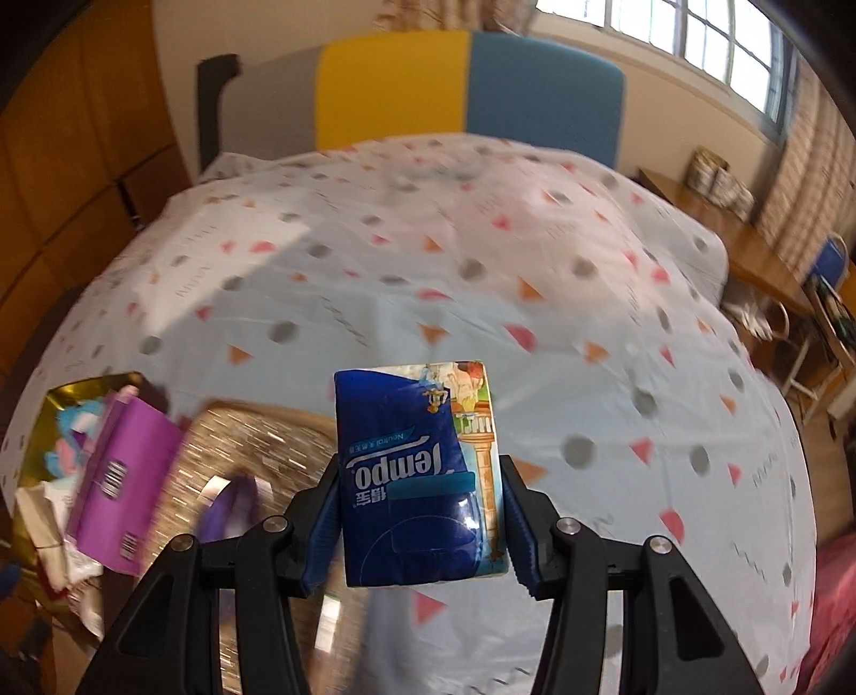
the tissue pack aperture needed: 51 mm.
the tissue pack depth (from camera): 95 mm.
